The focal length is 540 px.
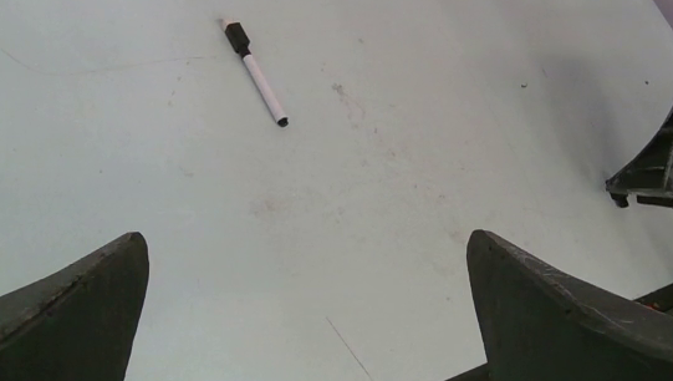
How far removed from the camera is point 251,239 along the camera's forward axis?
40.2cm

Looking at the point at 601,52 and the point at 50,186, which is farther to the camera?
the point at 601,52

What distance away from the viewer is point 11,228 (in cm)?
33.9

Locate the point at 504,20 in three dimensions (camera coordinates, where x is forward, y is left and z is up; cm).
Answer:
(64.5, -20.1, 20.4)

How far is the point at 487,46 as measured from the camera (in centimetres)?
60.9

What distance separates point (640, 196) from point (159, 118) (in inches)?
19.13

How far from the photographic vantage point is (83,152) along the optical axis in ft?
1.24

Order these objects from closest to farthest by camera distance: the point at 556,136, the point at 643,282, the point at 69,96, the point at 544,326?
the point at 544,326 < the point at 69,96 < the point at 643,282 < the point at 556,136

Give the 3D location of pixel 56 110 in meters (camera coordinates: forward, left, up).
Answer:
(0.382, 0.205, 0.059)

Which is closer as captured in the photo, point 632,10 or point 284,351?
point 284,351

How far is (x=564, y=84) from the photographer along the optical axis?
0.64 meters

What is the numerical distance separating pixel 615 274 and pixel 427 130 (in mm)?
237

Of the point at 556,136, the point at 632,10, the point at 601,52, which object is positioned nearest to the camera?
the point at 556,136

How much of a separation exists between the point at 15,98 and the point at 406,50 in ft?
1.19

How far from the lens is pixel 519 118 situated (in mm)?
579

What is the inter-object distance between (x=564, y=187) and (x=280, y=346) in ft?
1.15

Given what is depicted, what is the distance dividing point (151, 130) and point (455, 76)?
322 mm

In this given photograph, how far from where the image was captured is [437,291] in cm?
44.8

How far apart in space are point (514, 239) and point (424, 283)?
11.4 centimetres

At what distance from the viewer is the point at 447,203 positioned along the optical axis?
49.1 centimetres

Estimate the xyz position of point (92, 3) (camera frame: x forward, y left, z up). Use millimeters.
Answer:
(430, 202, 155)

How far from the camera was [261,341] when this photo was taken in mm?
374

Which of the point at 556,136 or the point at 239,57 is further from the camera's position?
the point at 556,136
